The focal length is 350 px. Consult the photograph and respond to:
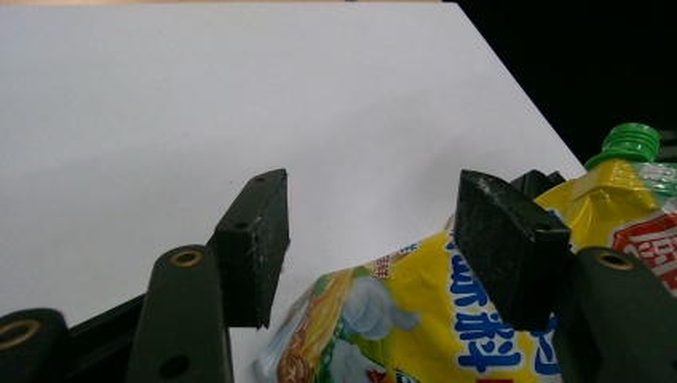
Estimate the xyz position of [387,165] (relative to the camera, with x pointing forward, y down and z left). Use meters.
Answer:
(0.324, -0.025, -0.045)

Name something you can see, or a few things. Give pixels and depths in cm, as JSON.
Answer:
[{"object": "cap", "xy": [628, 144], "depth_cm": 12.1}, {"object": "pouch", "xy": [415, 318], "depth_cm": 12.7}]

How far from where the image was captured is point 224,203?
22.9 centimetres

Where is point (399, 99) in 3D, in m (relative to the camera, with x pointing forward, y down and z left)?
(0.381, -0.101, -0.068)

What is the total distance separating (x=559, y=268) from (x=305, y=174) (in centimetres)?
21.5

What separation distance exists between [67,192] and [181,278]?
171 millimetres

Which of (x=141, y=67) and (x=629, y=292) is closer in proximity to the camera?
(x=629, y=292)

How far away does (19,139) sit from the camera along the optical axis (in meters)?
0.19

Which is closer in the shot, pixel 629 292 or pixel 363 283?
pixel 629 292

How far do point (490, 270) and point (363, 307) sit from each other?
2.65 inches

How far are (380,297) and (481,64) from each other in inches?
19.57

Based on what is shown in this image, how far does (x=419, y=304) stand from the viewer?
129 mm

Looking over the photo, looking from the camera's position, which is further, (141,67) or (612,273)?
(141,67)

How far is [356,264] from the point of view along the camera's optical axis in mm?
260

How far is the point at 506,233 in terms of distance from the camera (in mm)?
79

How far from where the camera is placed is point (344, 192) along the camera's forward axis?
28.4 cm

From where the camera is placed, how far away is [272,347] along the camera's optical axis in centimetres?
18.4

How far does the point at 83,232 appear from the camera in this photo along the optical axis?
18.2 centimetres
